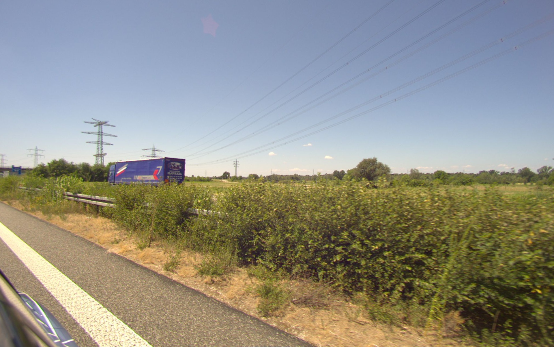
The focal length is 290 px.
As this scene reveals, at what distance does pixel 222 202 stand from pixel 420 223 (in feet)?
13.6

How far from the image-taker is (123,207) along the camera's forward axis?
787 centimetres

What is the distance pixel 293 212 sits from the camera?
14.7 meters

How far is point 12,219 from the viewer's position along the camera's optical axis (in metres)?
10.1

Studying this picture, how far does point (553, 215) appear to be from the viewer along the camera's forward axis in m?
2.73

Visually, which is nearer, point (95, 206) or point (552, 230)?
point (552, 230)

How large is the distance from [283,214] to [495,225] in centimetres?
1057

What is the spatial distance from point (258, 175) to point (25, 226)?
26.6 ft

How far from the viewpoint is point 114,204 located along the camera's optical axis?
8.76 m

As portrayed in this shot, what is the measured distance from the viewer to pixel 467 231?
2.81 meters

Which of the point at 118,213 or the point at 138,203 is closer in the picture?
the point at 138,203

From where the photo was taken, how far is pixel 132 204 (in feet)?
26.6

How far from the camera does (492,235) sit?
243 centimetres

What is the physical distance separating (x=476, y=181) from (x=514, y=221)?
846mm

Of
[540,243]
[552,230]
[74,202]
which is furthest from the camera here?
[74,202]

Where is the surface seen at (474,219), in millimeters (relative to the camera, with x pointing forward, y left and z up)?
(2733, -1913, -431)

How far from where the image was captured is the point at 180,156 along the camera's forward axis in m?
30.4

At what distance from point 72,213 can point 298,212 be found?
31.4 feet

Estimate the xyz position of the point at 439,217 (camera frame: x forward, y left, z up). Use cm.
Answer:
(301, -175, -46)

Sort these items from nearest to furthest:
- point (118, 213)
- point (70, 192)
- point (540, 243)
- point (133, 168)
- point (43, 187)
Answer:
point (540, 243)
point (118, 213)
point (70, 192)
point (43, 187)
point (133, 168)

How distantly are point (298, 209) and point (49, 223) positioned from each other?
11562mm

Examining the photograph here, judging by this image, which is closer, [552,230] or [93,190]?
[552,230]

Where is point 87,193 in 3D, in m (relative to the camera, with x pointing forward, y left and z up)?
(11.27, 7.26, -0.78)
